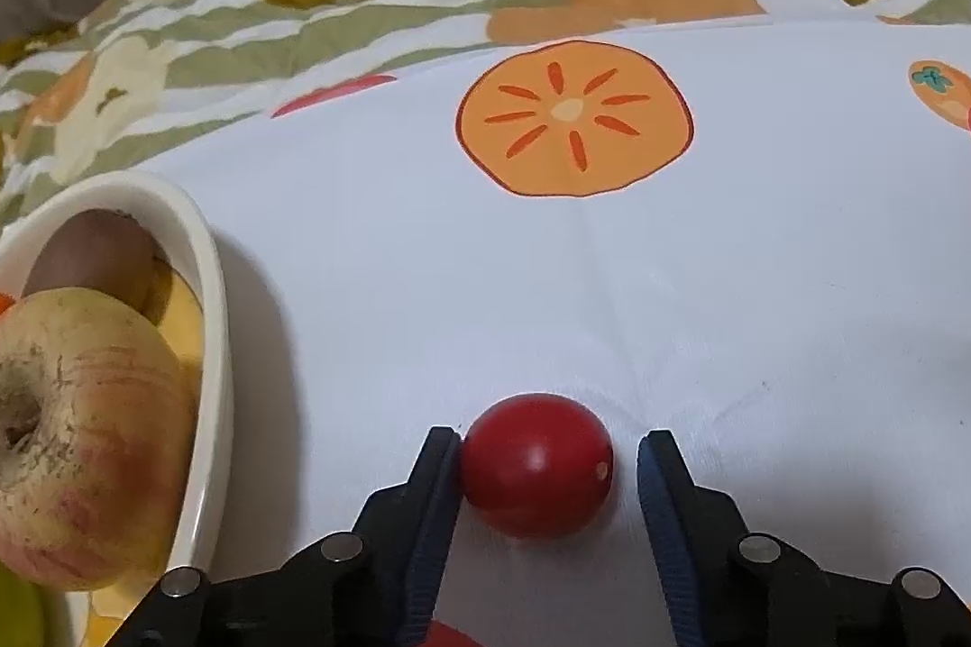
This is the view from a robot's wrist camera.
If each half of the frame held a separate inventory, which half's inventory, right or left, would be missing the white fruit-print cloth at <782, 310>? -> left
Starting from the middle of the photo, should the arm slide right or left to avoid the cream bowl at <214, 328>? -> right
